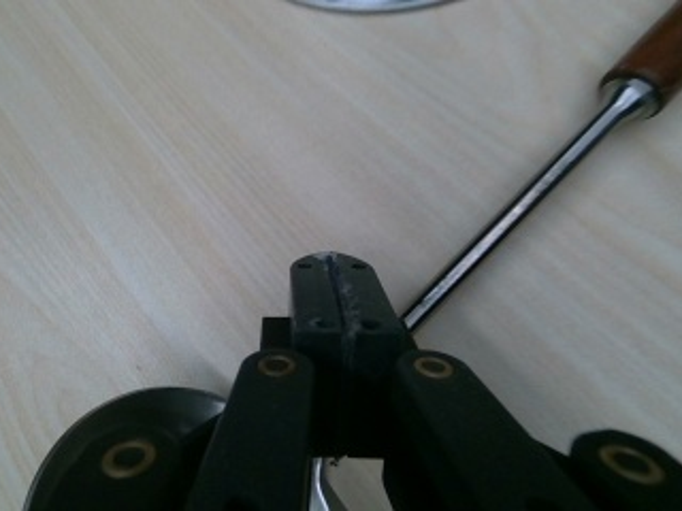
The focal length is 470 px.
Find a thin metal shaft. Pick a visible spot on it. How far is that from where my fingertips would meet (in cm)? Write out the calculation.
Where the fingertips would meet: pixel (317, 282), depth: about 11.2 cm
Thin metal shaft: pixel (631, 92), depth: about 12.9 cm
Forward = object depth - fingertip depth = 12.9 - 11.2 = 1.7 cm
Right of the fingertips: about 8.9 cm
Down from the fingertips: about -5.2 cm
Distance = sqrt(forward^2 + right^2 + down^2) = sqrt(1.7^2 + 8.9^2 + (-5.2)^2) = 10.4 cm
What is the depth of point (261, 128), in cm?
15.2
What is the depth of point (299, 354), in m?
0.073
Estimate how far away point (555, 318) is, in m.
0.125
